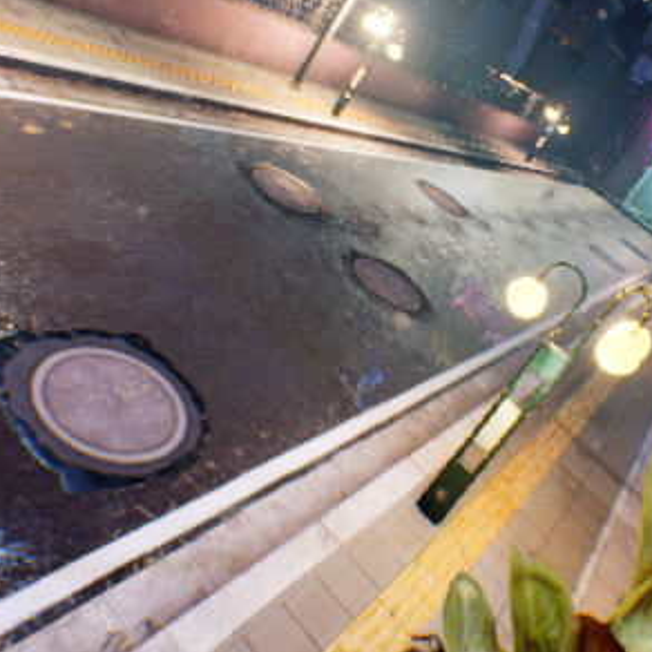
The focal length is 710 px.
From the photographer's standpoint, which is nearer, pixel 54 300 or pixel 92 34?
pixel 54 300

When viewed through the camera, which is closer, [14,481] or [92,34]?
[14,481]

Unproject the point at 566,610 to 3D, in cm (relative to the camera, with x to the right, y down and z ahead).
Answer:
(97, 111, 296)

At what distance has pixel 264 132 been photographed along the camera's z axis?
38.6 ft

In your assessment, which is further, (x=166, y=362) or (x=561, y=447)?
(x=561, y=447)

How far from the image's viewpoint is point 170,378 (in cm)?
576

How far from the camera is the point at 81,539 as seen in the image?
436cm

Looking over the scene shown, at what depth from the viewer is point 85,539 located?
4.38 metres

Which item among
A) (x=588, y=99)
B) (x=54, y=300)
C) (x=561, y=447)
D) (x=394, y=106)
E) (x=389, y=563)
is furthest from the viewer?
(x=588, y=99)

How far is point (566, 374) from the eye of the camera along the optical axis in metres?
9.90

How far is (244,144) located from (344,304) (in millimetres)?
3796

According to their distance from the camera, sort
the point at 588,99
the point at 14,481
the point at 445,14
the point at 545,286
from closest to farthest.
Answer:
the point at 14,481
the point at 545,286
the point at 445,14
the point at 588,99

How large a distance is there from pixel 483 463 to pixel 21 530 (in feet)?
9.78

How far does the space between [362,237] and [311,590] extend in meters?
6.48

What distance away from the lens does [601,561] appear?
6.58m

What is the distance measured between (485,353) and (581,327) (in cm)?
438

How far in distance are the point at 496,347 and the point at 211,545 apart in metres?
6.06

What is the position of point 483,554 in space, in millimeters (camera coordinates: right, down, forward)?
(1251, 1713, 5740)

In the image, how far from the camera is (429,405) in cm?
756

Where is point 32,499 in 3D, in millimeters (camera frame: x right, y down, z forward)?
(-1551, 888, 4395)

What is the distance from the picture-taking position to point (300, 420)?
6206 mm

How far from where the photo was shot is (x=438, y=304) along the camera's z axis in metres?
9.95

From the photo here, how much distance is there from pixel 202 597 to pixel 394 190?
393 inches
